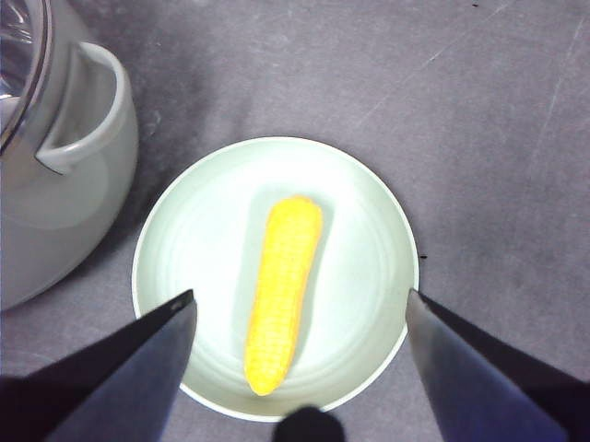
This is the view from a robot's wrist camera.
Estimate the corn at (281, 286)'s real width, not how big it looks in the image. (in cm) 3.2 centimeters
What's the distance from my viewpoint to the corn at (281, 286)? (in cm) 27.5 centimeters
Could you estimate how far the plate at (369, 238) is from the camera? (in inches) 12.6 inches
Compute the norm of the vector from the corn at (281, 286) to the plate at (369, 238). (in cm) 8.4 centimeters
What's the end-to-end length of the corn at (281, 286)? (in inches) 5.4 inches
